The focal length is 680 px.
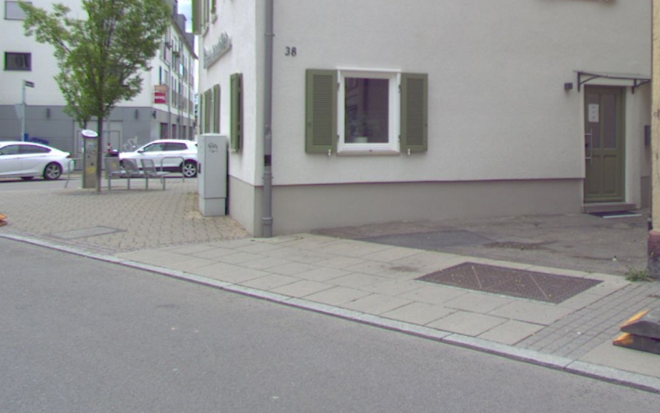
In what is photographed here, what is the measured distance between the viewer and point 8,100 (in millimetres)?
40840

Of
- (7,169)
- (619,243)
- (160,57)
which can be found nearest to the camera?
(619,243)

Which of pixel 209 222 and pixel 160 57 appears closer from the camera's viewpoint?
pixel 209 222

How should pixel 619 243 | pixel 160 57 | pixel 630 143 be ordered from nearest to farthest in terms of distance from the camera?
pixel 619 243 < pixel 630 143 < pixel 160 57

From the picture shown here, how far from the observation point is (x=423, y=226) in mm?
10501

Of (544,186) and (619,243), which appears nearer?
(619,243)

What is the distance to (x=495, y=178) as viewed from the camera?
10698mm

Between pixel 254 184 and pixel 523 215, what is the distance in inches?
171

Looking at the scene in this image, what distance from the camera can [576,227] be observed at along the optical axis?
10.6m

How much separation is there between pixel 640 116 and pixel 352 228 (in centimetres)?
560

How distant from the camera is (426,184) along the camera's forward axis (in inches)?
409

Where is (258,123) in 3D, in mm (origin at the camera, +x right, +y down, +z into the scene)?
(-972, -1127, 9646)

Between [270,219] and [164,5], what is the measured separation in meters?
11.9

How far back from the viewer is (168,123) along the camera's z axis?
5222 centimetres

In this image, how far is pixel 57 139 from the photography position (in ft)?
136

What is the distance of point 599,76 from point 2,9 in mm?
37996

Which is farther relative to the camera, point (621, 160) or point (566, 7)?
point (621, 160)

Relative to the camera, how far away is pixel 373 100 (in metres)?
14.2

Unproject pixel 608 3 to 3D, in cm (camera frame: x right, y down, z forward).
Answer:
(477, -336, 1095)

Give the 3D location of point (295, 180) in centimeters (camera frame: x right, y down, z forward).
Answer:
(-46, -37, 984)

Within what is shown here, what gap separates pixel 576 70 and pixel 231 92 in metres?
5.71

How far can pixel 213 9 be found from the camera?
14299mm

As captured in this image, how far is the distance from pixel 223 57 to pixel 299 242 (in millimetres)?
4416
